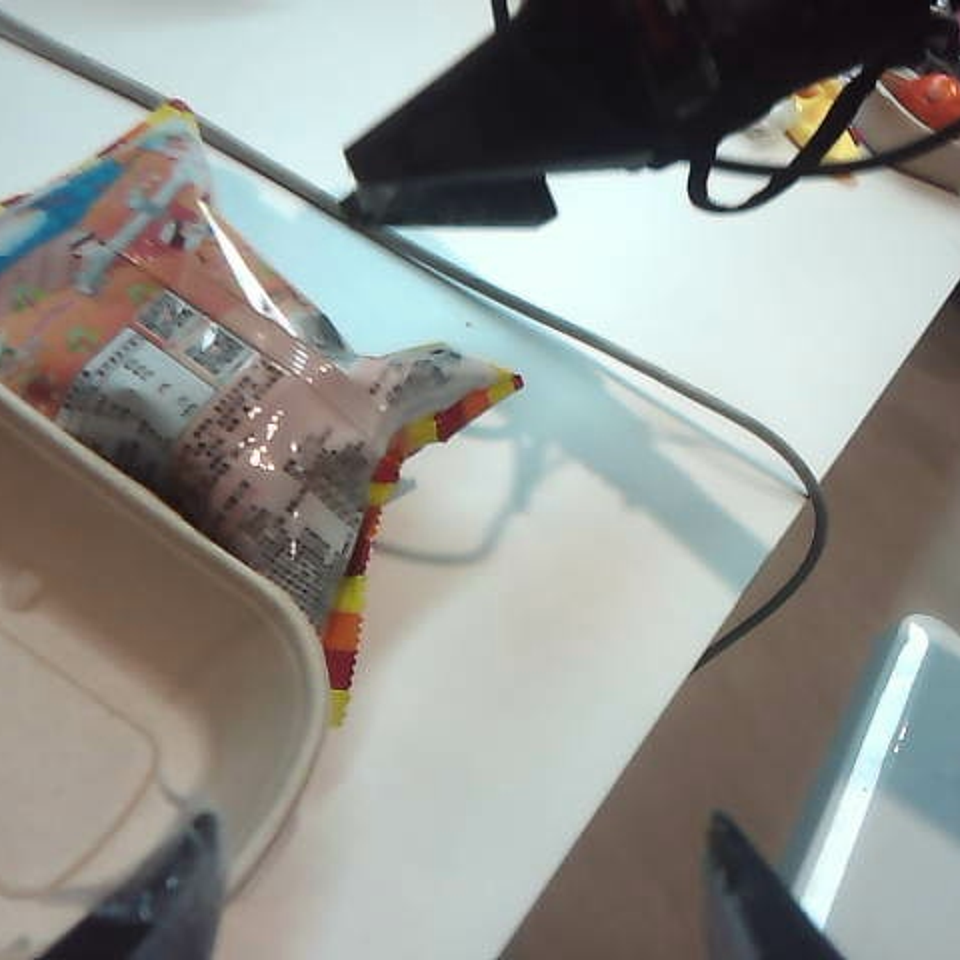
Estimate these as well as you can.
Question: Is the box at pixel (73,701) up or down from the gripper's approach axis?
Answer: down

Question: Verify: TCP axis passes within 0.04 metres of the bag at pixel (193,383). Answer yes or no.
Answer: No

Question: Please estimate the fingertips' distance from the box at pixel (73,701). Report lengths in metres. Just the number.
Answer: 0.195

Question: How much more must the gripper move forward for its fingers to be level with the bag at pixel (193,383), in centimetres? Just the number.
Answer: 15.9

